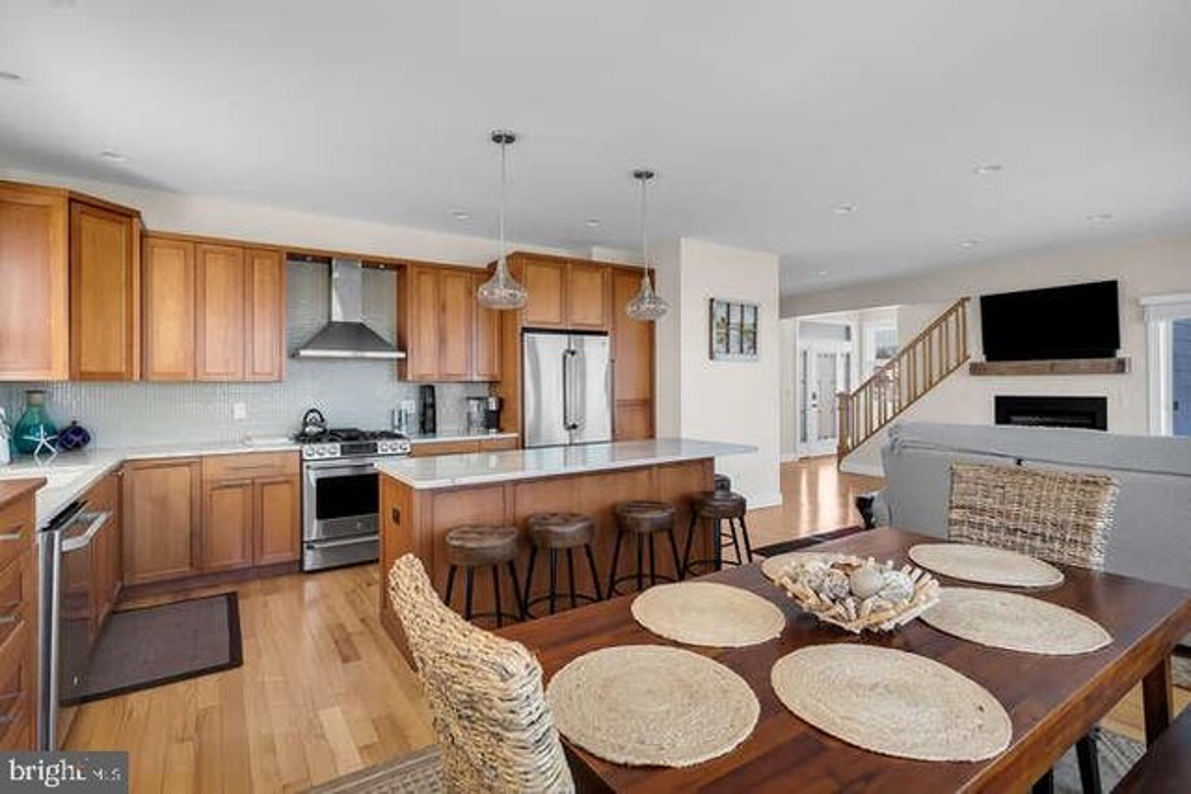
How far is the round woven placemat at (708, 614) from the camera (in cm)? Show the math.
Edge pixels: (630, 609), (786, 619)
Physical span ≈ 37.3 cm
Span in pixels = √((786 - 630)² + (619 - 609)²) = 156 px
Focal length ≈ 600 px
Distance from the camera = focal length × physical span / span in pixels = 600 × 37.3 / 156 = 143.5 cm
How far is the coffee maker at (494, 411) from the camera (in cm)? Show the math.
Edge pixels: (495, 394), (492, 433)
Physical span ≈ 34.5 cm
Span in pixels = √((495 - 492)² + (433 - 394)²) = 39 px
Distance from the camera = focal length × physical span / span in pixels = 600 × 34.5 / 39 = 530.8 cm
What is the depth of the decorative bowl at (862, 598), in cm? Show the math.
Edge pixels: (764, 575), (939, 591)
Physical span ≈ 40.7 cm
Span in pixels = √((939 - 764)² + (591 - 575)²) = 176 px
Distance from the camera = focal length × physical span / span in pixels = 600 × 40.7 / 176 = 138.8 cm
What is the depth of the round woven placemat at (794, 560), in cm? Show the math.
Edge pixels: (764, 576), (843, 553)
Physical span ≈ 24.4 cm
Span in pixels = √((843 - 764)² + (576 - 553)²) = 82 px
Distance from the camera = focal length × physical span / span in pixels = 600 × 24.4 / 82 = 178.5 cm
